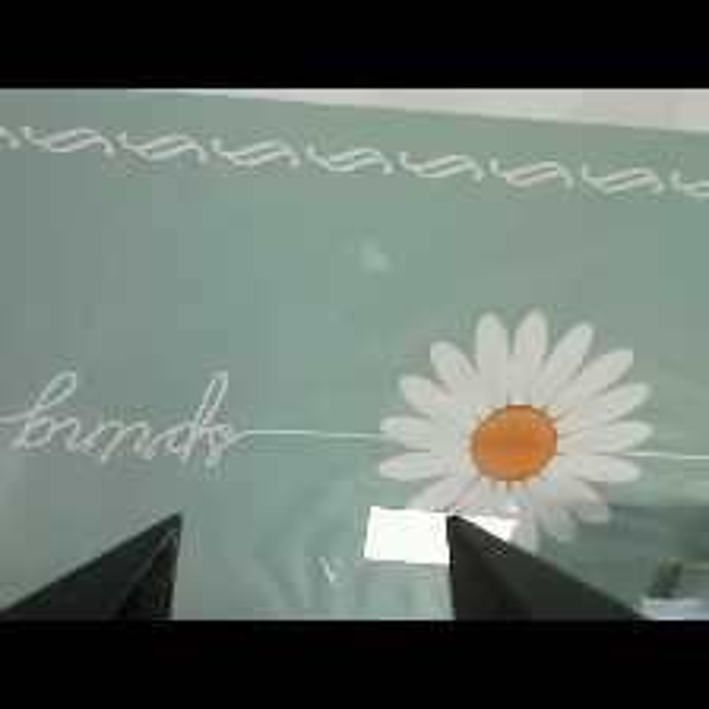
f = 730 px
How far off is the surface at (444, 219) from the surface at (181, 514) in meters?
0.175 m

How far off is the surface at (64, 365) from the surface at (42, 191) in meters?
0.071 m

How far off is the surface at (527, 390) from the surface at (194, 568) in meters?
0.176 m

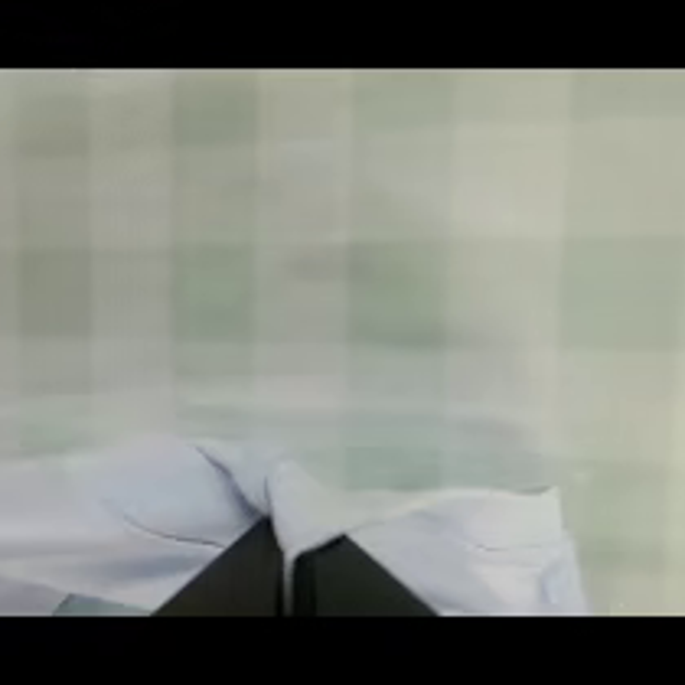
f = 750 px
How far off is the surface at (119, 422) from the surface at (53, 89) in meters?
0.138 m

How far off is the surface at (624, 226) from the surface at (461, 458) in meters?
0.095 m

How far off is the surface at (471, 132) from the surface at (575, 96) in meters?
0.034 m

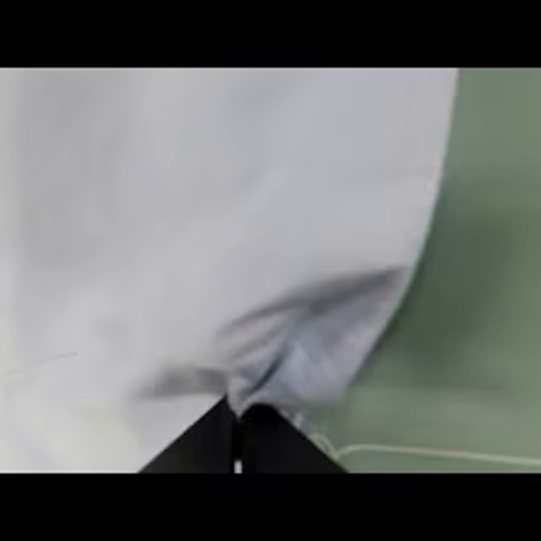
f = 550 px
How far off is the surface at (501, 361) from the surface at (426, 443) in meters?
0.034 m

How far off is the surface at (476, 426) from the surface at (402, 375) in meters?
0.021 m

How far off is the surface at (464, 421) from the surface at (455, 344) in meters?
0.021 m

